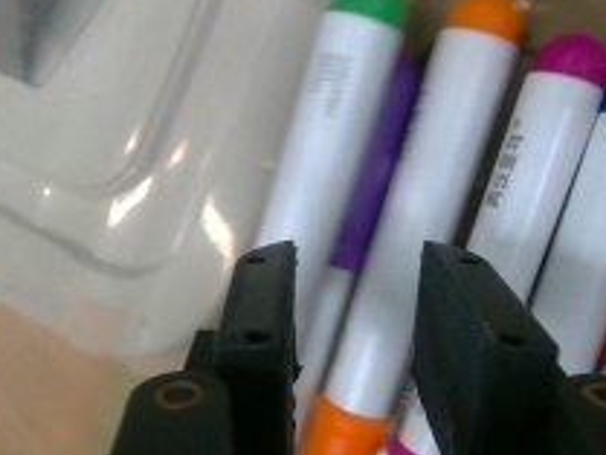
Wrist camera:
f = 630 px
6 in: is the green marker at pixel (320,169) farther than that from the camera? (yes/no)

No

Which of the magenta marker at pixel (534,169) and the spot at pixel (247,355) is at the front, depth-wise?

The spot at pixel (247,355)

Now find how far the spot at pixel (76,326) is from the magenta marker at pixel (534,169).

12.0 cm

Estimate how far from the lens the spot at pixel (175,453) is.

6.1 cm

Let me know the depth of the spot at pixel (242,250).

15.1 cm

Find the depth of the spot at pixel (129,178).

16.0 cm

